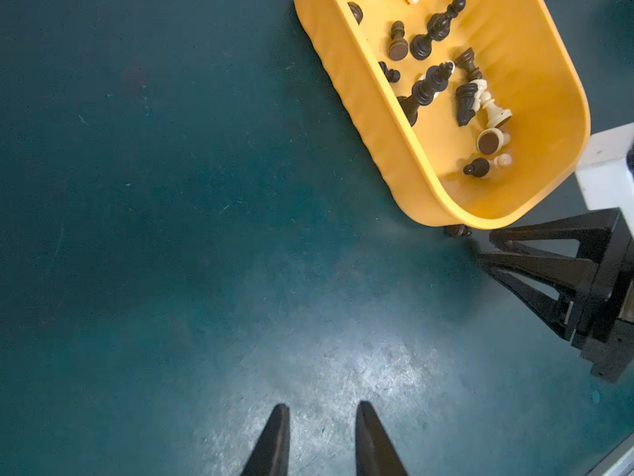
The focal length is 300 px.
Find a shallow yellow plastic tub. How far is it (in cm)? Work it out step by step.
Location: (503, 24)
Edges: (359, 131), (555, 29)
Apparent span = √((555 - 359)² + (131 - 29)²) = 221 px
True span ≈ 16.4 cm
Depth = focal length × true span / apparent span = 300 × 16.4 / 221 = 22.3 cm
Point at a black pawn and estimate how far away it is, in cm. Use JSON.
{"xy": [440, 21], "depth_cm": 24.9}
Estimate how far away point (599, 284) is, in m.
0.185
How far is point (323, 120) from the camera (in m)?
0.234
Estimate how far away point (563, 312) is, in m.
0.210
